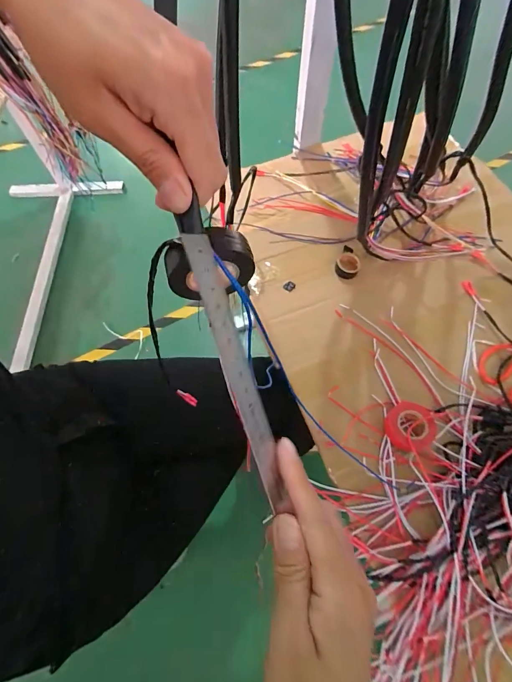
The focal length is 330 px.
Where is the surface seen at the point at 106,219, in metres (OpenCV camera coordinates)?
(-0.615, -0.502, 1.378)

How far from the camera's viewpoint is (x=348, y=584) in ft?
0.55

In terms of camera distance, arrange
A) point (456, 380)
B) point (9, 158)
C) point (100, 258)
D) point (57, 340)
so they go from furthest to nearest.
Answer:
point (9, 158)
point (100, 258)
point (57, 340)
point (456, 380)

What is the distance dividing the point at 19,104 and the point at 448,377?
1041 millimetres

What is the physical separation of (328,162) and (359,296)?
29.4 centimetres

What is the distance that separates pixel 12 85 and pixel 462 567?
3.962 feet

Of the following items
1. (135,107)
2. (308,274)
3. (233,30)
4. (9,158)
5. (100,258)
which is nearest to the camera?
(135,107)

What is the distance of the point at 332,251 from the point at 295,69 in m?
1.71

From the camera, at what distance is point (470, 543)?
356 millimetres

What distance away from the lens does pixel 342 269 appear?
0.51 meters

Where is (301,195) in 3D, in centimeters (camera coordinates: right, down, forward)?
(8.0, -25.5, 58.5)

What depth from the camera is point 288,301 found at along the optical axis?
0.50m

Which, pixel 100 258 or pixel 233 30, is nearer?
pixel 233 30

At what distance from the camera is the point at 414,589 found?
13.65 inches

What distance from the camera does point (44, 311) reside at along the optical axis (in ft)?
3.88

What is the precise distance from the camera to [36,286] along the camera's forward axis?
1.24 metres

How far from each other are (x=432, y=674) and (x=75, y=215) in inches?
63.58

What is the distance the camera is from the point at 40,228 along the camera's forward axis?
1356 millimetres

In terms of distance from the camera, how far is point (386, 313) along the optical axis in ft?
1.62

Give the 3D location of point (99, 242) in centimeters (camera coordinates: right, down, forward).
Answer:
(-62.6, -39.5, 133.9)

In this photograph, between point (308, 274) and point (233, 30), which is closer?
point (233, 30)

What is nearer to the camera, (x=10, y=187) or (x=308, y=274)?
(x=308, y=274)

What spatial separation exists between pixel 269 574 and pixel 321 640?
2.815ft
